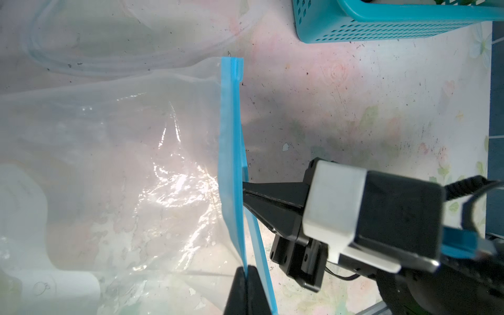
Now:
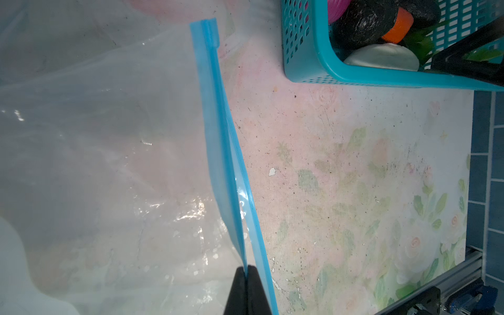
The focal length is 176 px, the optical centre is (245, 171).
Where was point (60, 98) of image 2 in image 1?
[91, 72]
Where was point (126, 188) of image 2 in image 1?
[150, 158]
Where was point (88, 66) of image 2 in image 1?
[116, 42]
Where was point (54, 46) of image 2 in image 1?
[86, 23]
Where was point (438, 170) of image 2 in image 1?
[454, 151]
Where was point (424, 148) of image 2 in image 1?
[438, 128]
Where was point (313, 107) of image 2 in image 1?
[324, 84]
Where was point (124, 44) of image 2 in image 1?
[147, 22]
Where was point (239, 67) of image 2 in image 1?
[253, 44]
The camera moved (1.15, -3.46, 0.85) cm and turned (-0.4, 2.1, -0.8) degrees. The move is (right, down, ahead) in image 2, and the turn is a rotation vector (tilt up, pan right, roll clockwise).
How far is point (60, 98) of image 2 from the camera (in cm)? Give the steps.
Same point in image 1: (91, 72)
Lens distortion: small, but non-square pixels can throw off triangulation
Estimated depth ≈ 16.9 cm
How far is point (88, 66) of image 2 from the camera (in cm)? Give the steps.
Same point in image 1: (116, 42)
Lens distortion: small, but non-square pixels can throw off triangulation
Estimated depth ≈ 17.4 cm
